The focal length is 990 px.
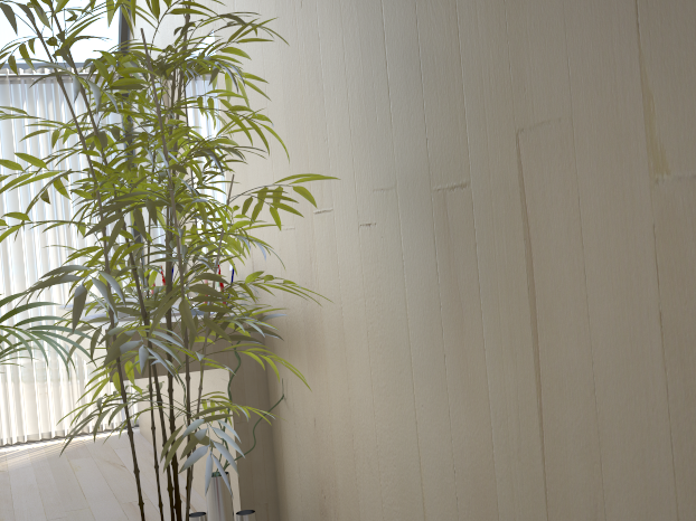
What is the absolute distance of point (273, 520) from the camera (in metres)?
3.47

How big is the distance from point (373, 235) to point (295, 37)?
2.47 feet

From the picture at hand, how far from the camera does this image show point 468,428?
202 centimetres

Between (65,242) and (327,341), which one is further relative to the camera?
(65,242)

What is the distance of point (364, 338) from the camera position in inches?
99.8

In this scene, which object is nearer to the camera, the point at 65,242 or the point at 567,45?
the point at 567,45

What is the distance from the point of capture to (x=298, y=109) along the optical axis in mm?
2883

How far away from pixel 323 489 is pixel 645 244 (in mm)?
1772

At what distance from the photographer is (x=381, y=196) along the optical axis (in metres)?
2.35

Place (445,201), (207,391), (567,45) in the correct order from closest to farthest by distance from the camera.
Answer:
(567,45)
(445,201)
(207,391)

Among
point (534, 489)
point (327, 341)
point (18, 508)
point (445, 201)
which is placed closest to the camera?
point (534, 489)

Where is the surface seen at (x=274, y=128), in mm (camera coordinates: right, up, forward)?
(-230, 418, 3124)

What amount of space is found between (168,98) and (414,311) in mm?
2859

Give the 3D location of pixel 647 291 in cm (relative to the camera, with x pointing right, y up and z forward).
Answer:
(43, -4, 142)

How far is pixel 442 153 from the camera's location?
6.61 ft

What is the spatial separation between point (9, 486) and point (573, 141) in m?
3.79

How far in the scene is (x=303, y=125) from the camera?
2.85 meters

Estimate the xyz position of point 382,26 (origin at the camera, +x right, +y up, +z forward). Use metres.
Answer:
(0.08, 0.53, 2.25)

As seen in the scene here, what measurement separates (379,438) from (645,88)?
1.35m

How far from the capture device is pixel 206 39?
3916 millimetres

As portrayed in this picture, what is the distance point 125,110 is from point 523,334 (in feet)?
3.37

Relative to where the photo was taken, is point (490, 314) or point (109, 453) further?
point (109, 453)

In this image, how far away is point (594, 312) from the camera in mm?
1554
